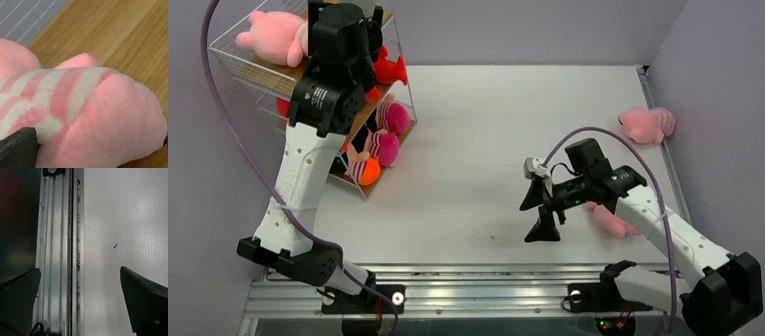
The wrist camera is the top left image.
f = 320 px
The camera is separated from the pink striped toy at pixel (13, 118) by 16cm.
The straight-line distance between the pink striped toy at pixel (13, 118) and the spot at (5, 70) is 5cm.
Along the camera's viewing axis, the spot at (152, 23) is 26cm out.
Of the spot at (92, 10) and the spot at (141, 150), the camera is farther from the spot at (92, 10).
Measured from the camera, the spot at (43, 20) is 33cm away.
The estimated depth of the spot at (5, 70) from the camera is 20cm.
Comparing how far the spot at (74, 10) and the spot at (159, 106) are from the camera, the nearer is the spot at (159, 106).
